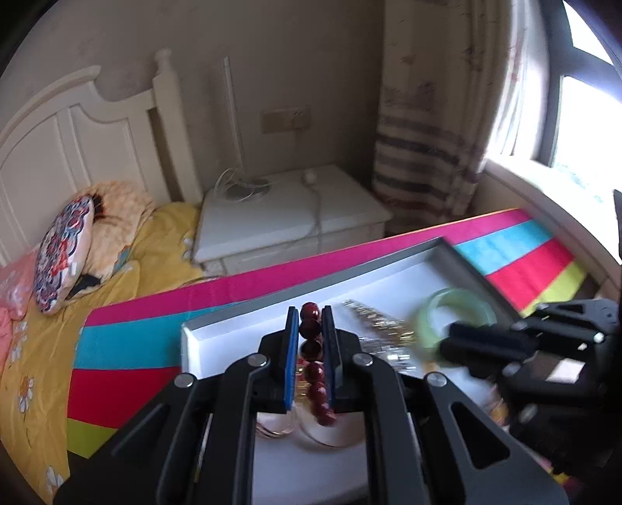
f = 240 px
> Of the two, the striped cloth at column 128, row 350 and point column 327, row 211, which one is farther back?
point column 327, row 211
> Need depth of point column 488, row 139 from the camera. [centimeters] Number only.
35.2
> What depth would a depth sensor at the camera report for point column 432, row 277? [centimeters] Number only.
24.1
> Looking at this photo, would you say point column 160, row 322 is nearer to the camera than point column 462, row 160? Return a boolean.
True
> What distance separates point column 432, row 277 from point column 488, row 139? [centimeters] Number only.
37.1
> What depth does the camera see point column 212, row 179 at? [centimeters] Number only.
80.6
